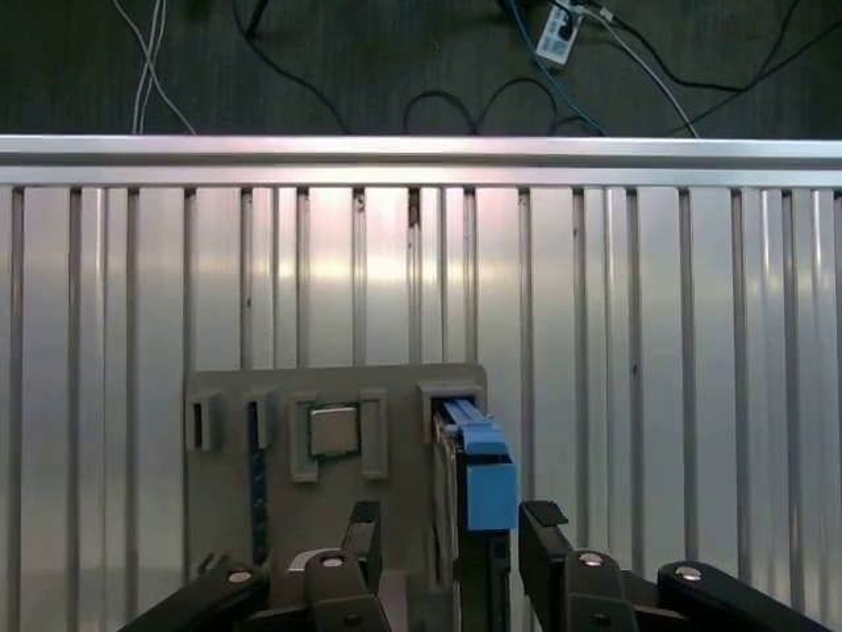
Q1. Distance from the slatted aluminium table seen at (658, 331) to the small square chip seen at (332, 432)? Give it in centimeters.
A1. 24.4 centimetres

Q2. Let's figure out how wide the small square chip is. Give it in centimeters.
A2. 3.1 centimetres

